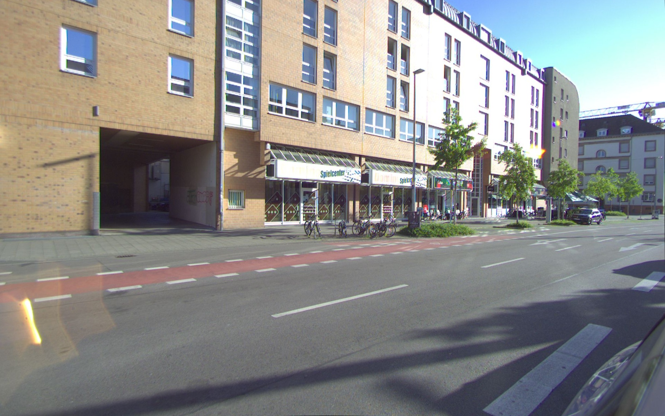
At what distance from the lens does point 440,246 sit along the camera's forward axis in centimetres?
1318

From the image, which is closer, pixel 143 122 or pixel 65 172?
pixel 65 172

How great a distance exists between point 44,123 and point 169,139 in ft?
18.4

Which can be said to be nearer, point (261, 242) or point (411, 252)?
point (411, 252)

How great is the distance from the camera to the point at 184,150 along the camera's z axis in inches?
834

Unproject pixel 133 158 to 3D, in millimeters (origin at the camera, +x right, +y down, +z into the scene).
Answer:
(-15403, -3442, 27208)

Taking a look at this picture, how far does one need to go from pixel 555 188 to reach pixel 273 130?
28288 mm

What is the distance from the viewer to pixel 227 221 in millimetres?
18393

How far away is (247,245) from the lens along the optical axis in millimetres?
13162

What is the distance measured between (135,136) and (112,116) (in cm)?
284

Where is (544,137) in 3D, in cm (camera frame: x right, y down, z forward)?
(2932, -866, 4649)

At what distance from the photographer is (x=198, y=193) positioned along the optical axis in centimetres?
1937

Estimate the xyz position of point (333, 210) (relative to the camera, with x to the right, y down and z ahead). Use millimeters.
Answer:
(371, 425, 23452)

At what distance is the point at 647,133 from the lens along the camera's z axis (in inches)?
2608

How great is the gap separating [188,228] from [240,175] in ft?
13.2

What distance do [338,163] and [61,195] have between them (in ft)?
46.6

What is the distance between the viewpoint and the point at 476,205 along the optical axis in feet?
126

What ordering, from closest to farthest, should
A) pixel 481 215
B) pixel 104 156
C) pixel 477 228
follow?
pixel 477 228
pixel 104 156
pixel 481 215

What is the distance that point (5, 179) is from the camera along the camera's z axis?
40.3 ft

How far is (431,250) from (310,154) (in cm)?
1138

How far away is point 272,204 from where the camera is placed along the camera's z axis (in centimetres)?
2046

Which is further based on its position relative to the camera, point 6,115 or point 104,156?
point 104,156

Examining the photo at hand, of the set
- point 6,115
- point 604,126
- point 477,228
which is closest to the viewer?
point 6,115
